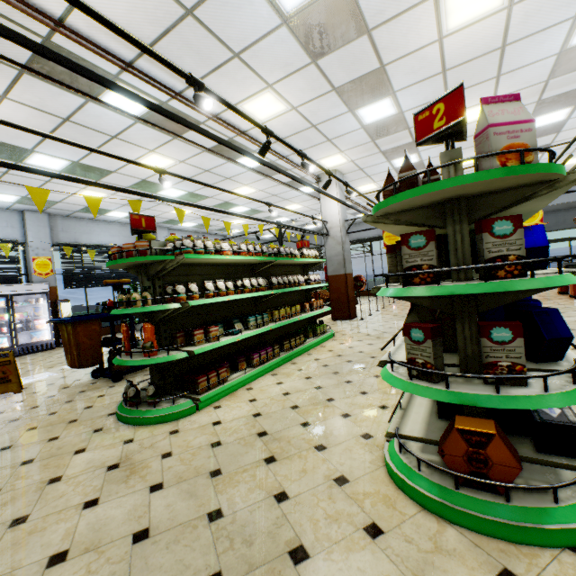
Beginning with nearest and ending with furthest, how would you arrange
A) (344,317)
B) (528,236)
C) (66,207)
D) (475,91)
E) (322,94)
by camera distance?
(528,236), (322,94), (475,91), (344,317), (66,207)

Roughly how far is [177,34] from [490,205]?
462cm

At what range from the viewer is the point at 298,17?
3898mm

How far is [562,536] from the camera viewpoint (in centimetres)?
143

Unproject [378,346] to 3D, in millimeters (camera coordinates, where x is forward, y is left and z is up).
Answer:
(5793, -1819, -1168)

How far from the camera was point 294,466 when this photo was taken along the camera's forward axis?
7.46 ft

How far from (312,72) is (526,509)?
602 cm

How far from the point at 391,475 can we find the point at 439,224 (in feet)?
5.79

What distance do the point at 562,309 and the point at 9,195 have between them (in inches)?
643

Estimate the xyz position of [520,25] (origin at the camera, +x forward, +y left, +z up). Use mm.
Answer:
(4418, -3569, 4024)

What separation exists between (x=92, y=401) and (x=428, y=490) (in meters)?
4.53

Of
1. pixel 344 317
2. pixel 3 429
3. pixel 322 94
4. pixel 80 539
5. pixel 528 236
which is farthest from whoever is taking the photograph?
pixel 344 317

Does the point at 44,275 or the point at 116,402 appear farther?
the point at 44,275

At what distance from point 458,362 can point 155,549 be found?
2.27 m

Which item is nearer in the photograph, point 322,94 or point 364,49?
point 364,49

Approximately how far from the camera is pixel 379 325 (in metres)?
8.09

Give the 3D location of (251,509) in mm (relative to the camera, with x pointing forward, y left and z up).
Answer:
(1880, 238, -1448)

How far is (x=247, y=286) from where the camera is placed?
466 centimetres

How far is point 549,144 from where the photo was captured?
9.24 meters

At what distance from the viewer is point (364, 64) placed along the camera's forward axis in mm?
4887

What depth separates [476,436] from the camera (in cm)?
164

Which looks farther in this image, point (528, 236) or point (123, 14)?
point (123, 14)

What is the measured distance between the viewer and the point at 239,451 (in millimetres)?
2566
